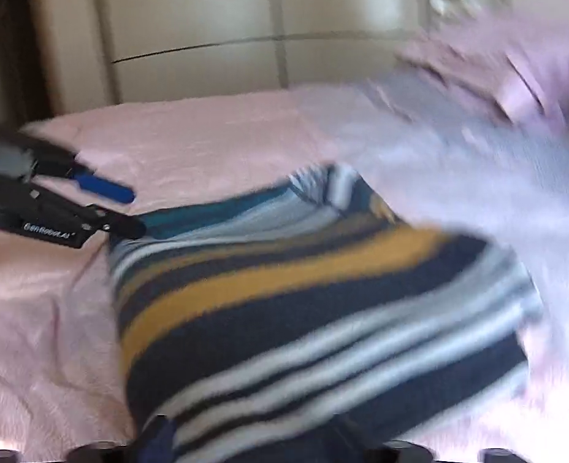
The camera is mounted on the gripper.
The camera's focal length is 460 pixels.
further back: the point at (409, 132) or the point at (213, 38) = The point at (213, 38)
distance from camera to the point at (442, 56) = 4 ft
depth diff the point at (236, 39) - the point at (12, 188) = 6 ft
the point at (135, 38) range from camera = 7 ft
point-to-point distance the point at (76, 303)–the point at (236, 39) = 6 ft
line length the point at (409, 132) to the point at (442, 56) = 2 ft
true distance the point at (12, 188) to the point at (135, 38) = 7 ft
